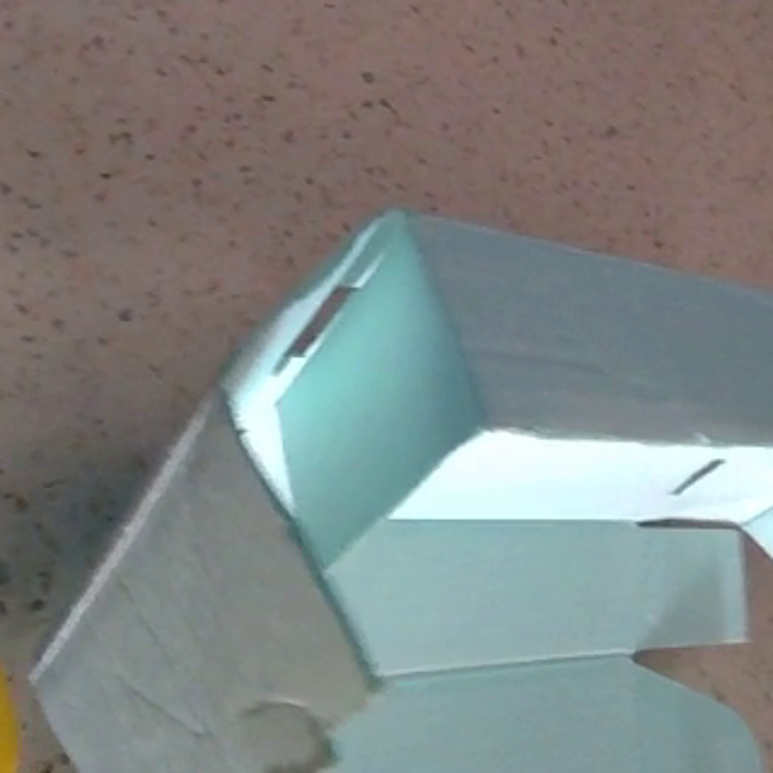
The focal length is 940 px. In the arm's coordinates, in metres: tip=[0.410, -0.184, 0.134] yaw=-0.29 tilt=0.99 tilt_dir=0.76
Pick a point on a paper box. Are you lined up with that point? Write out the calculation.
Paper box: pixel (544, 593)
Where the gripper would land if lowered vertically: (157, 710)
Error right in the image ≈ 0.131 m
Error up in the image ≈ 0.031 m
Image right, in the arm's axes = (cos(yaw), sin(yaw)) = (cos(-0.29), sin(-0.29)) = (0.958, -0.286)
Image up, in the arm's axes = (-sin(yaw), cos(yaw)) = (0.286, 0.958)
Move = error right · image right + error up · image up = 0.131 · (0.958, -0.286) + 0.031 · (0.286, 0.958) = (0.134, -0.008) m
Goal = tip + move = (0.410, -0.184) + (0.134, -0.008) = (0.544, -0.192) m
Length of the move = √(0.134² + (-0.008)²) = 0.134 m
Lined up (within 0.02 m)? 0.134 ≥ 0.02, so no
